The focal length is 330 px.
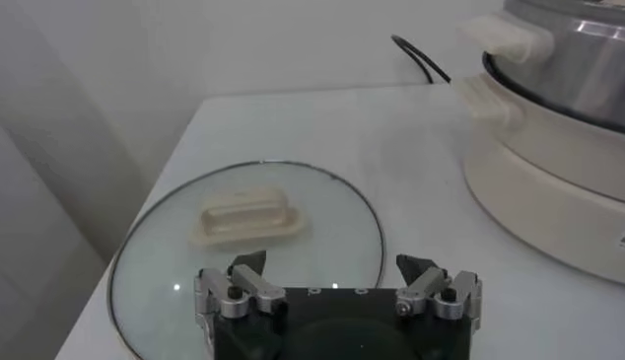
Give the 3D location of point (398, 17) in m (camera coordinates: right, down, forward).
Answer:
(0.151, -0.284, 0.563)

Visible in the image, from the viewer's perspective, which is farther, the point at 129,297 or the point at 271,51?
the point at 271,51

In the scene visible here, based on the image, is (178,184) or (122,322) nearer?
(122,322)

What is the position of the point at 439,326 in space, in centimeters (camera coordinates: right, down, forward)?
(5.6, 6.5, 14.2)

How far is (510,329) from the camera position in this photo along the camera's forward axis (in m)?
0.273

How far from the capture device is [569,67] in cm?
24.3

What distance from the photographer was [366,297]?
0.159 meters

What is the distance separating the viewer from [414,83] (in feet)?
2.101

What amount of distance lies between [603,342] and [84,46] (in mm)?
790

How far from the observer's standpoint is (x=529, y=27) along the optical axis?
258 millimetres

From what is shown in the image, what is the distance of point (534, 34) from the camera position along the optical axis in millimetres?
248

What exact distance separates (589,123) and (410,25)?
407mm

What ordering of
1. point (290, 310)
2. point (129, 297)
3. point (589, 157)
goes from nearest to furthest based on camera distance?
1. point (290, 310)
2. point (589, 157)
3. point (129, 297)

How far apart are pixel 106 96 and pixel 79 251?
1.107 feet

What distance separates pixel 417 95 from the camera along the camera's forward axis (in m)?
0.605

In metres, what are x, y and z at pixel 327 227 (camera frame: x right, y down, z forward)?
(0.017, 0.053, 0.363)

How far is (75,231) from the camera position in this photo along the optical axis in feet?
2.241

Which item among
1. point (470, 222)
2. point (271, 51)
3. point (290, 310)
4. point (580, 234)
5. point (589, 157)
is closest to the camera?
point (290, 310)

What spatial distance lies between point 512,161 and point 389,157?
17.3cm

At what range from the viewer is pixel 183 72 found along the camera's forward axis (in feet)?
1.972

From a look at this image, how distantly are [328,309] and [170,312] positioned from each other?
214 mm

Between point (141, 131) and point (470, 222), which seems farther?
point (141, 131)

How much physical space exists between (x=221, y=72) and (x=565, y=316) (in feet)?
1.976
